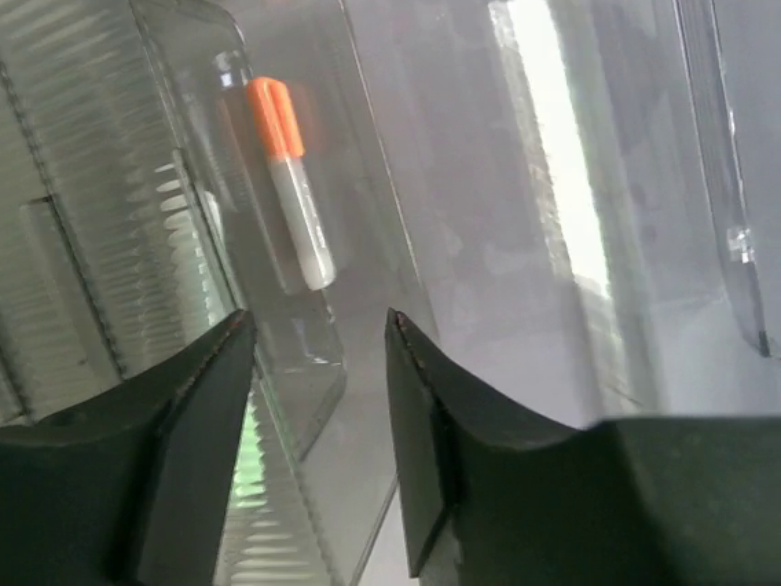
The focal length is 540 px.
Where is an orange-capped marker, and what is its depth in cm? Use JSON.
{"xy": [268, 94], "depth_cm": 30.2}
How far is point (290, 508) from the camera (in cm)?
17.1
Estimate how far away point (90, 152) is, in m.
0.156
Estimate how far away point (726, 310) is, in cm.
28.1
